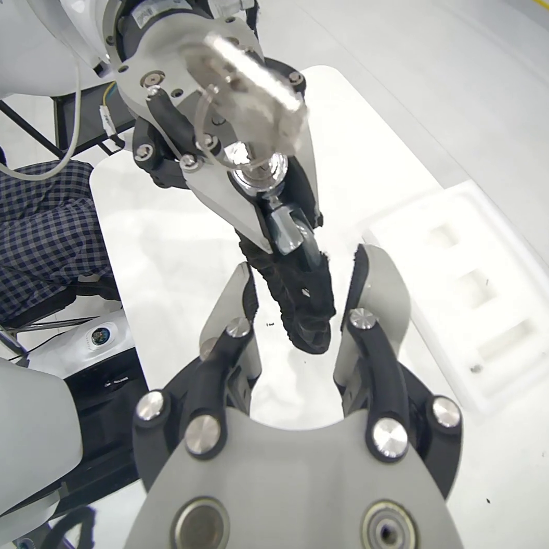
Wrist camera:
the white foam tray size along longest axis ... 311 mm
